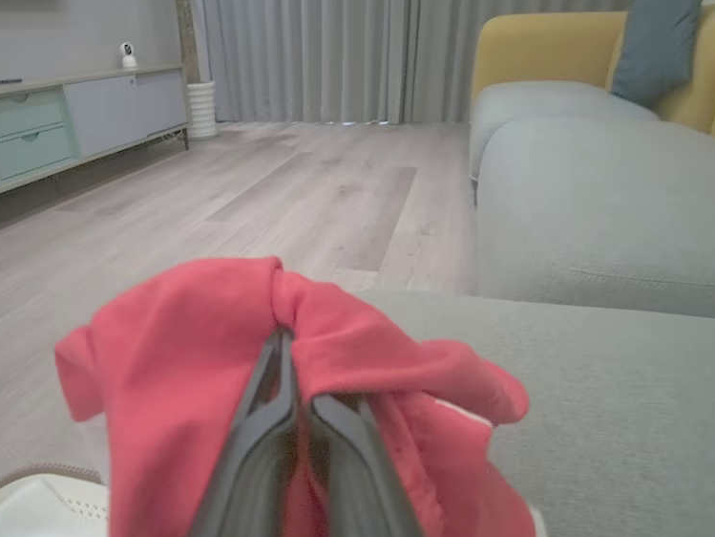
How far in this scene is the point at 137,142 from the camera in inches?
96.53

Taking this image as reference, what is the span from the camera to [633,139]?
1170mm

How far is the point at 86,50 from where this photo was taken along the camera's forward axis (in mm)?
2491

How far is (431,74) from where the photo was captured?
11.857 feet

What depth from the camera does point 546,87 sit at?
225.4 cm

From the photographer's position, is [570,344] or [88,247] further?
[88,247]

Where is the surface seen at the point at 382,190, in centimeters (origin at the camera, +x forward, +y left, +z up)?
(211.7, -10.4, 34.0)

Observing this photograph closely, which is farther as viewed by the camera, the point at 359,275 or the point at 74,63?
the point at 74,63

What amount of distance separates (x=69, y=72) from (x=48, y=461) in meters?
2.39

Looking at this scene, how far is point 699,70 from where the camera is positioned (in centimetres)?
156.3

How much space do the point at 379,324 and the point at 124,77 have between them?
269.2 cm

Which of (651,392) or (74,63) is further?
(74,63)

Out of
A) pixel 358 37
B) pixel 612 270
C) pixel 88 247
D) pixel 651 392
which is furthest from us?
pixel 358 37

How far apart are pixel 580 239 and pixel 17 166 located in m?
2.01

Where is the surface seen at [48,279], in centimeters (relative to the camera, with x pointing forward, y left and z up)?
(130.8, 93.4, -3.0)

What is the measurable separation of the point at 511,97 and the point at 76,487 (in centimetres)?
204.1

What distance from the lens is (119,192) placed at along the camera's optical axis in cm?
211.8

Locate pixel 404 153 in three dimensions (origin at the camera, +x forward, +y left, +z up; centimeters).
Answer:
(278.9, -26.1, 65.7)

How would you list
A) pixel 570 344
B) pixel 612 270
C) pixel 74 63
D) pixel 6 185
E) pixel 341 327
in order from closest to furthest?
pixel 341 327, pixel 570 344, pixel 612 270, pixel 6 185, pixel 74 63

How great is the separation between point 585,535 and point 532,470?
0.142 feet

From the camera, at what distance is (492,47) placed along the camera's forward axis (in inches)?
106.66

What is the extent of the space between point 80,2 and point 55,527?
2.83m

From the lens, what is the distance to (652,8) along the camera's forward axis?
1.76 metres
